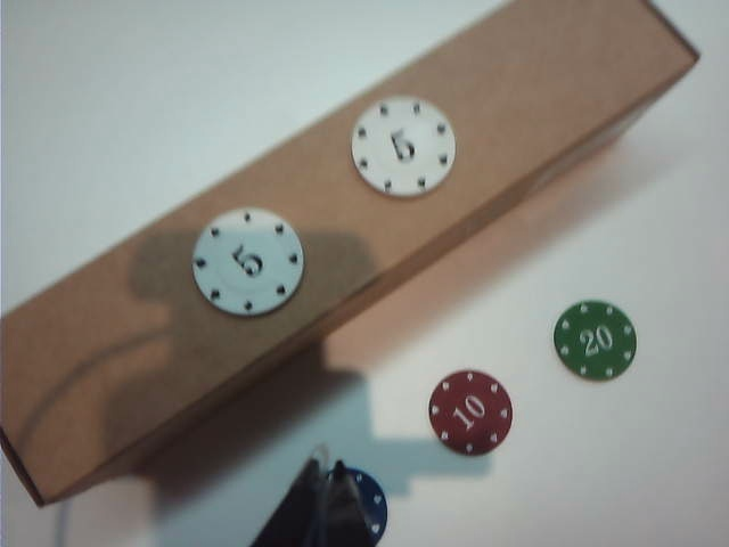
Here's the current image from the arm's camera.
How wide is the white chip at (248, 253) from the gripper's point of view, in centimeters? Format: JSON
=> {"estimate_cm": 3.9}
